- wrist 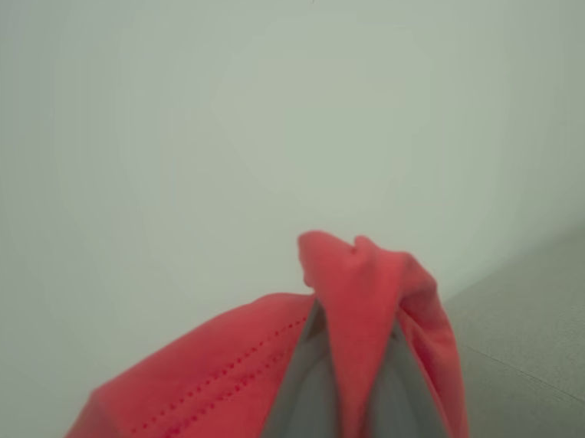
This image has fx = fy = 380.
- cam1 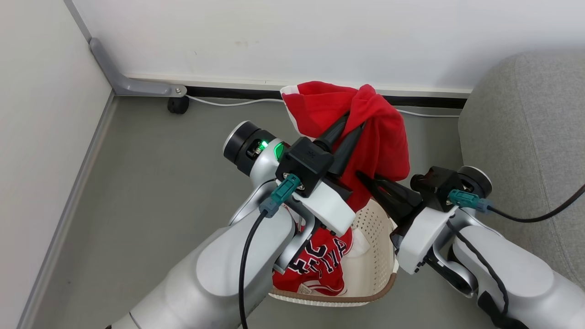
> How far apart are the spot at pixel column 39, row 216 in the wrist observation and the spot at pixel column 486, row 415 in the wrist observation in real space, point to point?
25.9 inches
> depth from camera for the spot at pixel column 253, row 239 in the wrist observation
25.8 inches
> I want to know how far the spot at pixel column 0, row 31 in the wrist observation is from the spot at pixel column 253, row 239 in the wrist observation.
16.3 inches
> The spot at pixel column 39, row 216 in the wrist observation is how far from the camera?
21.4 inches
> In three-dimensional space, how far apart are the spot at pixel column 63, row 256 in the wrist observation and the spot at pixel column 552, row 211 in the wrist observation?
43.2 inches
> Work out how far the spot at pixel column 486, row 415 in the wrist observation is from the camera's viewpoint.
18.1 inches
